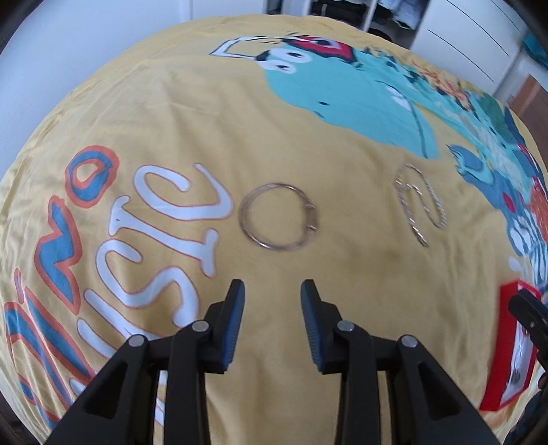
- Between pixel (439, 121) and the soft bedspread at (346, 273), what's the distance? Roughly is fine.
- Roughly 42 centimetres.
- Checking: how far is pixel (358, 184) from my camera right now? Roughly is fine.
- That's 22 centimetres.
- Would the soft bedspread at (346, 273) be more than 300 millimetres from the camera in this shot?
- No
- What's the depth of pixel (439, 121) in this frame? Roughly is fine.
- Approximately 33 centimetres.
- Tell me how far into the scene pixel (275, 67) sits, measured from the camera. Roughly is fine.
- Close to 31 centimetres.
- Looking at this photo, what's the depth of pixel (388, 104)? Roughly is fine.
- About 31 centimetres from the camera.
